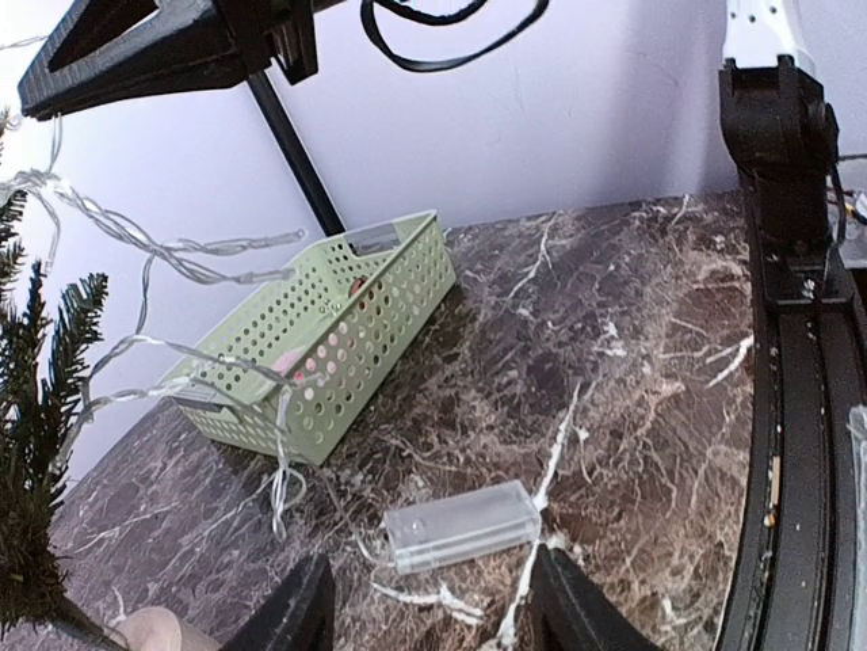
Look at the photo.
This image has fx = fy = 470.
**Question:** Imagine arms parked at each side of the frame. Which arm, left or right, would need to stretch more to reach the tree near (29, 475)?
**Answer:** Right.

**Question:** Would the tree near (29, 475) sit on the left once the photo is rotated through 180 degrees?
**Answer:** No.

